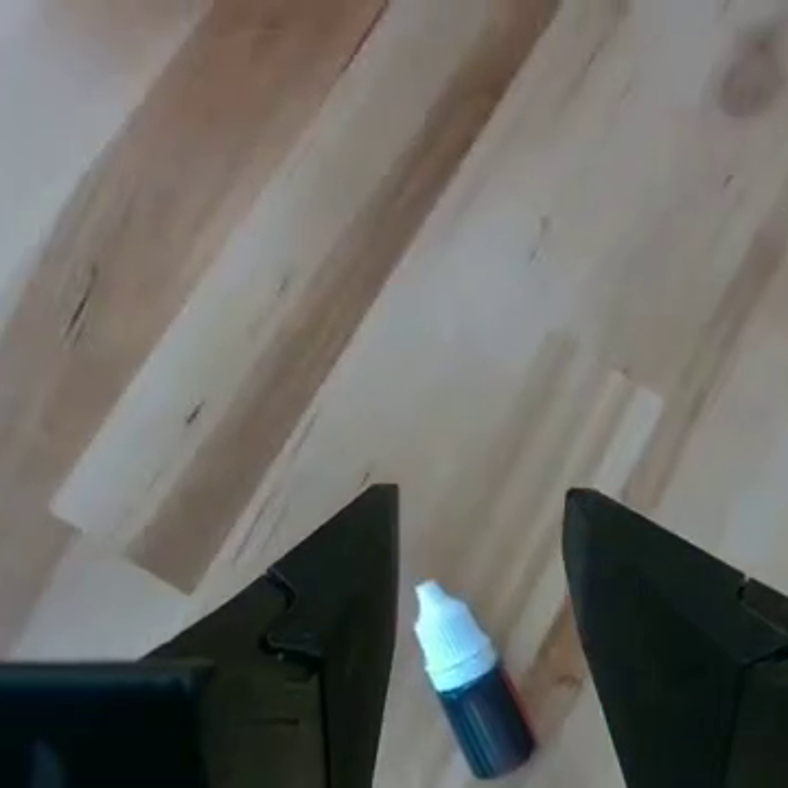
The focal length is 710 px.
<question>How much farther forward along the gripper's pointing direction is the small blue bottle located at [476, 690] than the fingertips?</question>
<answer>About 0.044 m.</answer>
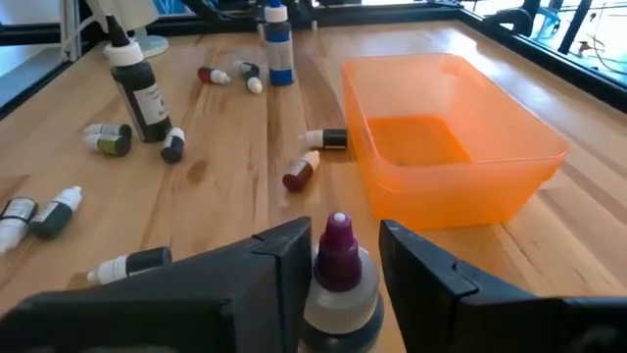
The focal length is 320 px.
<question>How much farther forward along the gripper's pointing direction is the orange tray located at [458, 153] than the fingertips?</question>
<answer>About 0.204 m.</answer>
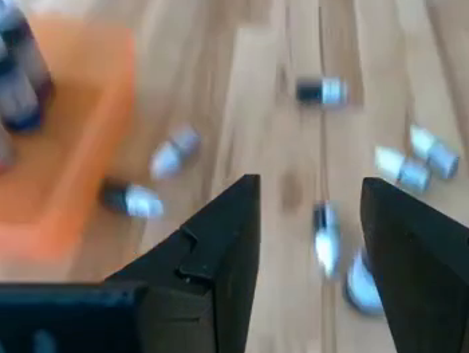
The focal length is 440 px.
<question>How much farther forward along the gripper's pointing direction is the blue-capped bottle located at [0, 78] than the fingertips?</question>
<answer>About 0.210 m.</answer>
